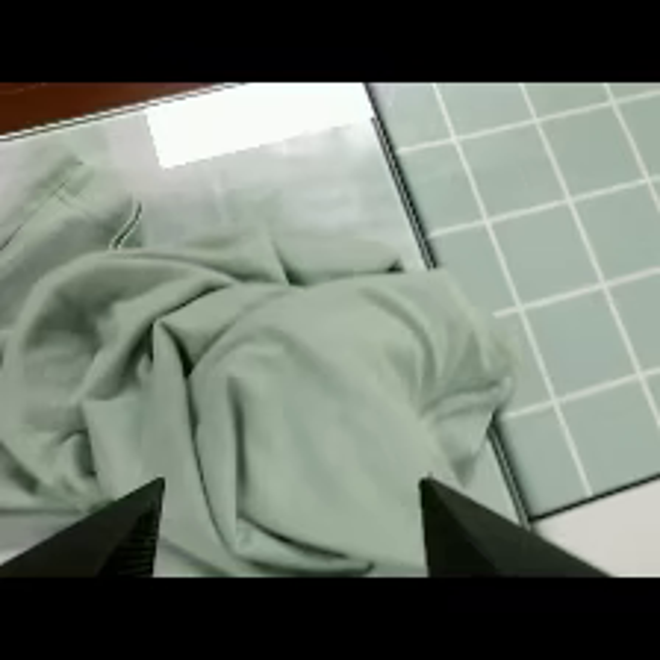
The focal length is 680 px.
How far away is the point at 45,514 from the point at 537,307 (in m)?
0.283

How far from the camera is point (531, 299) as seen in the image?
383mm

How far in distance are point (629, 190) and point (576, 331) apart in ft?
0.338

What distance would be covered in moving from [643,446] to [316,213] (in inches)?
8.65

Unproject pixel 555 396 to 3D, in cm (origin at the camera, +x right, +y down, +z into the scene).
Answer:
(14.7, 1.6, 36.9)

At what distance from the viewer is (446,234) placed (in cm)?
38.8

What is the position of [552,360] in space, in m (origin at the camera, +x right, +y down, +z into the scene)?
(0.147, -0.004, 0.374)

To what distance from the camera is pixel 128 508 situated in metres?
0.170

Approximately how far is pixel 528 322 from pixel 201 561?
0.219 meters

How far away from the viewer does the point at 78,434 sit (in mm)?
332

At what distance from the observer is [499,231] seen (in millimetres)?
393

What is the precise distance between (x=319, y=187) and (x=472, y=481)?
0.602 ft

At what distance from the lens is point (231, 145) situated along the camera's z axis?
15.25 inches

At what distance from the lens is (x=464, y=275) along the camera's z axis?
1.254ft

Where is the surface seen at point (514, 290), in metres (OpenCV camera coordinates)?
(0.129, -0.044, 0.383)

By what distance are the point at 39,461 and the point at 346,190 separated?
0.221 meters

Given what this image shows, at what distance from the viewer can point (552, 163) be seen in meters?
0.410

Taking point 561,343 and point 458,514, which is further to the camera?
point 561,343

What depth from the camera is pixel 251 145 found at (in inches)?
15.30

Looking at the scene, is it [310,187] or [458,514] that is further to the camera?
[310,187]
